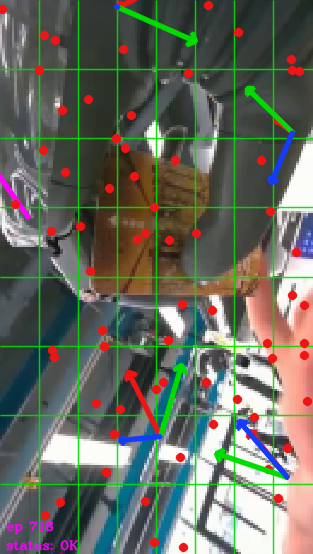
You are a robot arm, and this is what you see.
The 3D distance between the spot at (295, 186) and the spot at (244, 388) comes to 257 centimeters.
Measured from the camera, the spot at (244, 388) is 172 centimeters away.
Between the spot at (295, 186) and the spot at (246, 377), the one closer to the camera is the spot at (246, 377).
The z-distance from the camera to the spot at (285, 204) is 358 centimeters.
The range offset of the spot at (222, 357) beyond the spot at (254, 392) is 26 centimeters.
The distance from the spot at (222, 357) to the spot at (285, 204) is 251 centimeters.
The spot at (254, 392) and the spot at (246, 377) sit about 13 centimeters from each other.
